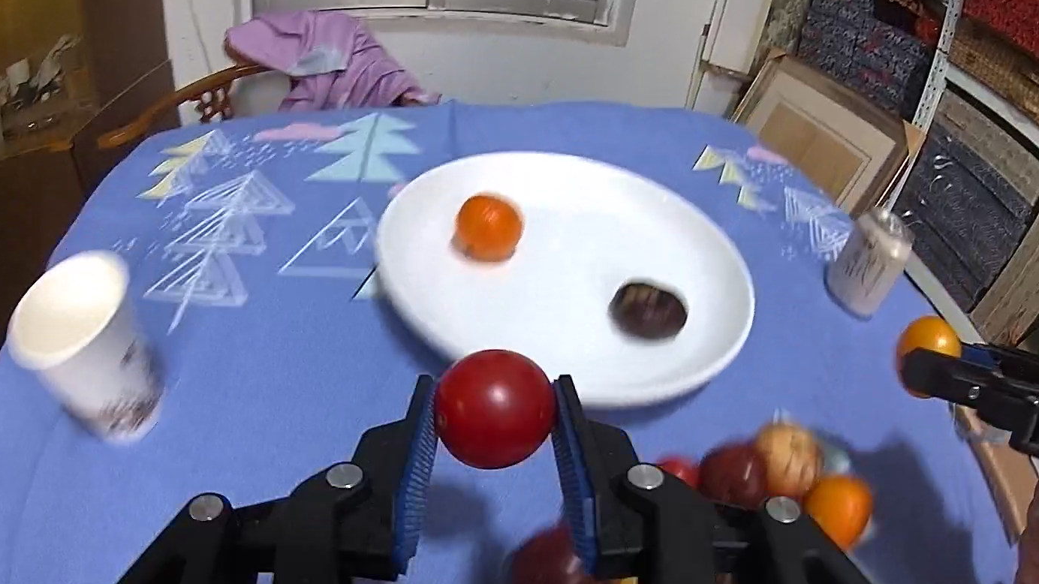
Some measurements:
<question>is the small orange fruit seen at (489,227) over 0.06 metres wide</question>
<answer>No.</answer>
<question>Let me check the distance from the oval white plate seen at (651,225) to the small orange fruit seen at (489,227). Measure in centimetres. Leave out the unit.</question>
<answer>15.1</answer>
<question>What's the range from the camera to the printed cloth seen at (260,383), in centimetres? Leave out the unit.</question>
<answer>23.1</answer>
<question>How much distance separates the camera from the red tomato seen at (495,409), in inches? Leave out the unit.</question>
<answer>4.1</answer>
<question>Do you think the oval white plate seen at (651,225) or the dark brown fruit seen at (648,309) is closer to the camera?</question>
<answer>dark brown fruit</answer>
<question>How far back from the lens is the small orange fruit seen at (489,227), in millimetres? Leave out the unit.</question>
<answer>299</answer>
